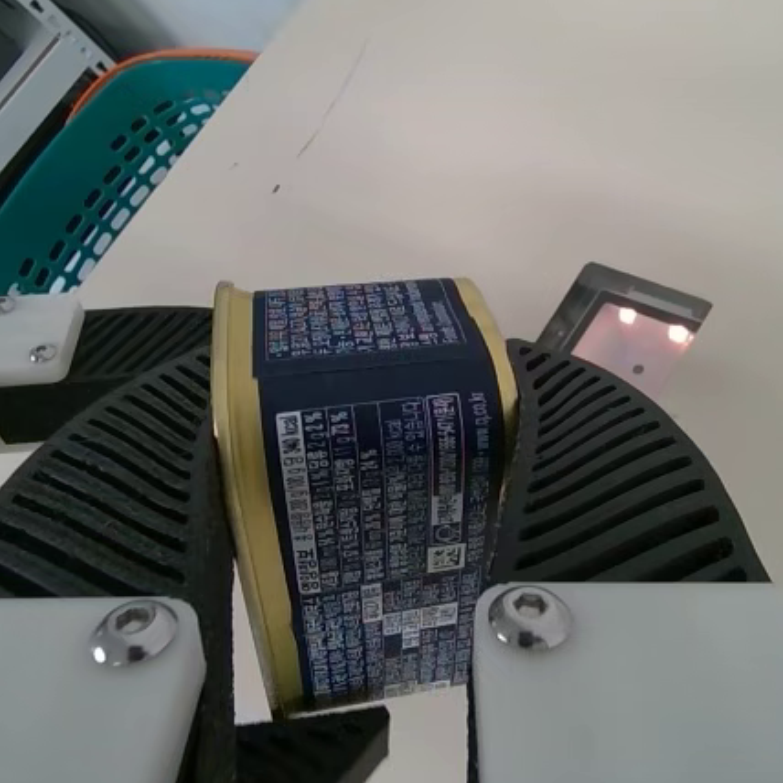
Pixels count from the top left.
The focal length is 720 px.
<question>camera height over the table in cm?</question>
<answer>The lens's height over the table is 27.1cm.</answer>
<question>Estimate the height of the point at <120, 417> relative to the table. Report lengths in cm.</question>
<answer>The point at <120, 417> is 21.0cm above the table.</answer>
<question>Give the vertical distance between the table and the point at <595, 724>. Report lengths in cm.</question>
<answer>The point at <595, 724> is 21.2cm above the table.</answer>
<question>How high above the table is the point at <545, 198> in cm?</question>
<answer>Measured up from the table, the point at <545, 198> is at 0.0cm.</answer>
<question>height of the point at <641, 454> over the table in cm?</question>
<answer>Relative to the table, the height of the point at <641, 454> is 18.0cm.</answer>
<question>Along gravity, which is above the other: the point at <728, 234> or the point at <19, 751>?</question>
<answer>Of the point at <728, 234> and the point at <19, 751>, the point at <19, 751> is higher.</answer>
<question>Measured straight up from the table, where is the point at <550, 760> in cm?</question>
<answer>The point at <550, 760> is 21.5cm above the table.</answer>
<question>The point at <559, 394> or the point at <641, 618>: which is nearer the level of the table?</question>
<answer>The one that's lower is the point at <559, 394>.</answer>
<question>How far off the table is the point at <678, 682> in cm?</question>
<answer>The point at <678, 682> is 20.6cm above the table.</answer>
